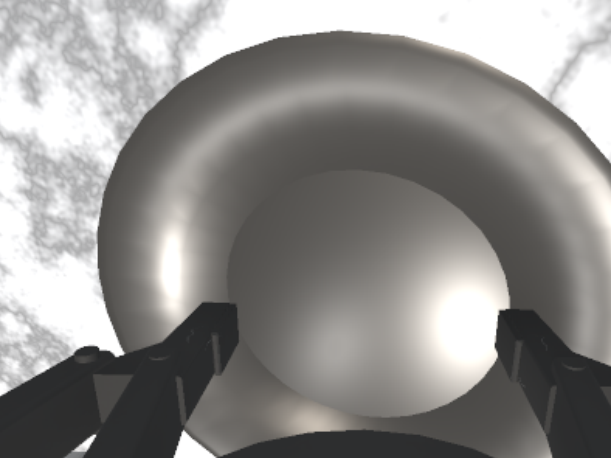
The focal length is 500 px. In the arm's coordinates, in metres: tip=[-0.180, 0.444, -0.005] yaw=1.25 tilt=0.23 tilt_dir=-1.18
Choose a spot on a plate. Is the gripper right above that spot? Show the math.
Plate: pixel (371, 241)
Going straight down, the gripper lands at: (375, 300)
Error right in the image: about -0.001 m
Error up in the image: about 0.020 m
Image right, in the arm's axes = (cos(yaw), sin(yaw)) = (cos(1.25), sin(1.25)) = (0.315, 0.949)
Image up, in the arm's axes = (-sin(yaw), cos(yaw)) = (-0.949, 0.315)
Move = error right * image right + error up * image up = -0.001 * (0.315, 0.949) + 0.020 * (-0.949, 0.315) = (-0.019, 0.005) m
Target = tip + move = (-0.180, 0.444) + (-0.019, 0.005) = (-0.199, 0.449) m
Distance to move = sqrt((-0.019)^2 + 0.005^2) = 0.01965 m
Lined up (within 0.02 m)? 0.01965 < 0.02, so yes
